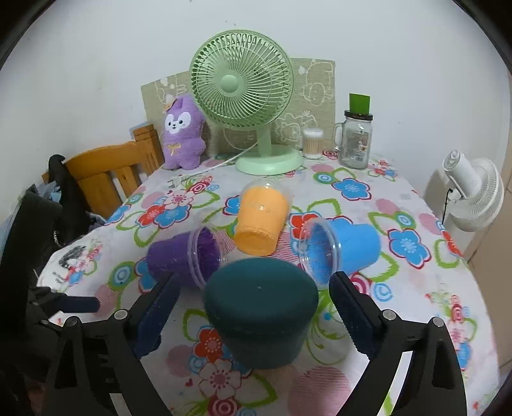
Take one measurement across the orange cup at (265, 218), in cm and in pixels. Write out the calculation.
Actual size ≈ 6.0 cm
Endpoints: (238, 214), (284, 221)
Size in the image = √((284 - 238)² + (221 - 214)²) = 47 px
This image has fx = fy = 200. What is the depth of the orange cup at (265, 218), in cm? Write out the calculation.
Depth = focal length · actual size / size in the image = 200 · 6.0 / 47 = 25.5 cm
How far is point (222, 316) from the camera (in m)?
0.09
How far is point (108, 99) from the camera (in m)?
0.48
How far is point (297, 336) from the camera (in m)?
0.09
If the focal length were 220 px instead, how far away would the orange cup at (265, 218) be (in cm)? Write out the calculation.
Depth = focal length · actual size / size in the image = 220 · 6.0 / 47 = 28.1 cm
